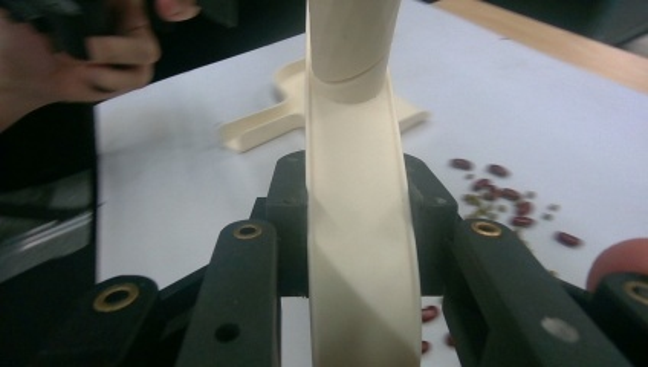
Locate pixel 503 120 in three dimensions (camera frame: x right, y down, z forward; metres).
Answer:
(0.170, -0.059, 0.312)

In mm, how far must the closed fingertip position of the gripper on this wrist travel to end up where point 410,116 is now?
218

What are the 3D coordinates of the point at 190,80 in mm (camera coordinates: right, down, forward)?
(-179, -138, 445)

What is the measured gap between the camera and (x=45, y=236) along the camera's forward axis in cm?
110.1

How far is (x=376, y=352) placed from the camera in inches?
2.82

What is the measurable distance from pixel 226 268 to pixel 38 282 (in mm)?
333

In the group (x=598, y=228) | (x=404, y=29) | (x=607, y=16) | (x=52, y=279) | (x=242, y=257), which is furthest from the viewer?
(x=607, y=16)

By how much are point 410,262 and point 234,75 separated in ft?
1.37

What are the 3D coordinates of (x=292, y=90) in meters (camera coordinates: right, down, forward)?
(-0.036, -0.108, 0.389)

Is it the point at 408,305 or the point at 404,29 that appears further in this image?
the point at 404,29

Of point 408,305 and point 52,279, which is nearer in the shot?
point 408,305

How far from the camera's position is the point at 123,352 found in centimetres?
4.8

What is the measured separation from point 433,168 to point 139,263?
248 mm

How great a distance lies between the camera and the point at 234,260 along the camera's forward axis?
65mm

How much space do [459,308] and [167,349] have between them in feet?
0.20

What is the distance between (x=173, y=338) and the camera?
0.06 metres

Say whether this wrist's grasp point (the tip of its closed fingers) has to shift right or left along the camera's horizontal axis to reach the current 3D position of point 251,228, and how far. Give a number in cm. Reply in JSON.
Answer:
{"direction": "left", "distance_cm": 2.5}

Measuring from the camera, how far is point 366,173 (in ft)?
0.28

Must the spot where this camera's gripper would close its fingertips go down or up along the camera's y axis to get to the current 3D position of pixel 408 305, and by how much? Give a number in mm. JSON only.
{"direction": "down", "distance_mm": 20}

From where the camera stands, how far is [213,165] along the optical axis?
321mm

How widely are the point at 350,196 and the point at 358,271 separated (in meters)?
0.02

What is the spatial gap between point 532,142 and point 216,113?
0.32m

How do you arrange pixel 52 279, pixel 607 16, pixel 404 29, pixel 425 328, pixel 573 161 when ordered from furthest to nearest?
pixel 607 16, pixel 404 29, pixel 52 279, pixel 573 161, pixel 425 328

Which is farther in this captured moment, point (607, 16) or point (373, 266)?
point (607, 16)

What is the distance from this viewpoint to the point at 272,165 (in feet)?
1.02

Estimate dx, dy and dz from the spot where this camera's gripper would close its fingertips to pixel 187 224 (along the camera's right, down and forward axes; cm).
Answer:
(-12.2, 2.7, 16.4)

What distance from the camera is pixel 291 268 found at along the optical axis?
80mm
